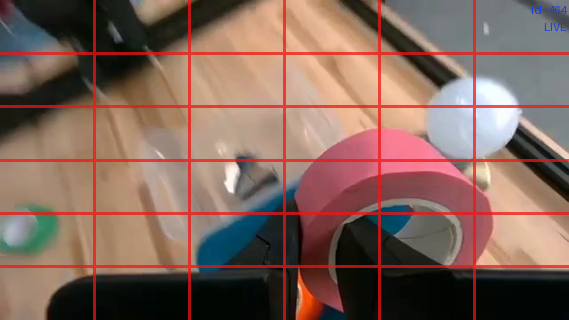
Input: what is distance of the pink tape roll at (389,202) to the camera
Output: 8.1 centimeters
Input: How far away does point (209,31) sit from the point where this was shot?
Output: 50.5 centimeters
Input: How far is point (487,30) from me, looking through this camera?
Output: 141.1 centimeters
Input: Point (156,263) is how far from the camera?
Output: 34.0 centimeters
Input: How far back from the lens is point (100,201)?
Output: 39.3 centimeters
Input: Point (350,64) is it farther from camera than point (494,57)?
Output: Nope
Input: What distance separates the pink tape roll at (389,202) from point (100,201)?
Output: 42.8 centimeters
